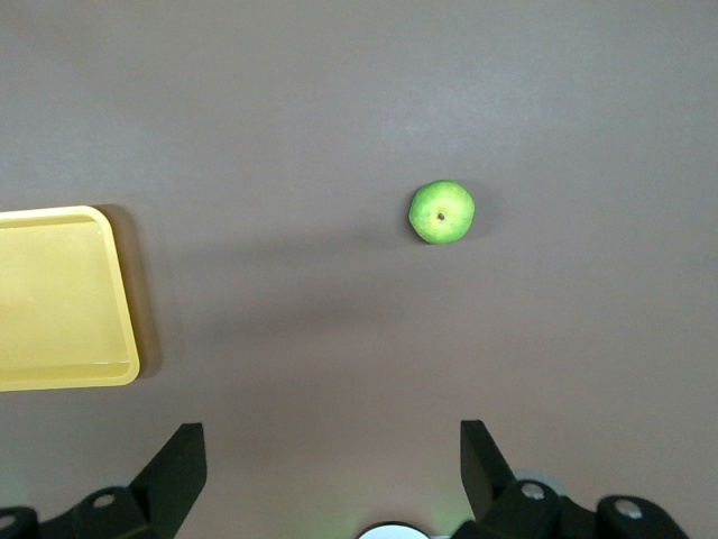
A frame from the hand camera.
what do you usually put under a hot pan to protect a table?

A trivet or heatproof mat

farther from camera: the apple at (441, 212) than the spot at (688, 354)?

No

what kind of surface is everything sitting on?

Plain, smooth grey surface

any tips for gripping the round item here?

Grip gently around the middle to avoid bruising

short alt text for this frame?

Wrist view of a green apple and yellow tray

